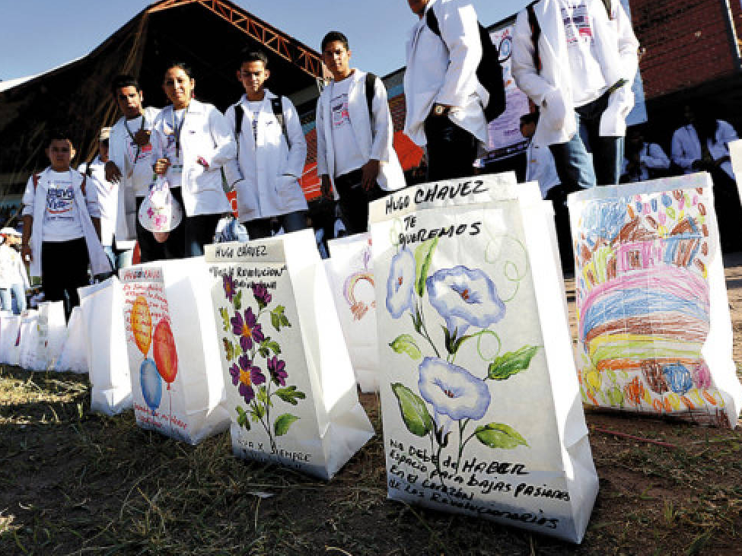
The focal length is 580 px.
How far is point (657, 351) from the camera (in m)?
1.89
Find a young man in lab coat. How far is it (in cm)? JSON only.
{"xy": [442, 74], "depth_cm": 280.0}
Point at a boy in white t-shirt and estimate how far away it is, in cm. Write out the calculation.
Pixel: (62, 226)
Opposite edges: (56, 133), (67, 315)
Apparent size = √((67 − 56)² + (315 − 133)²) = 182 px
Real size ≈ 133.8 cm
Depth = focal length × real size ÷ apparent size = 580 × 133.8 ÷ 182 = 426.4 cm
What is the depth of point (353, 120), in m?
3.44
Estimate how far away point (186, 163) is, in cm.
333.4
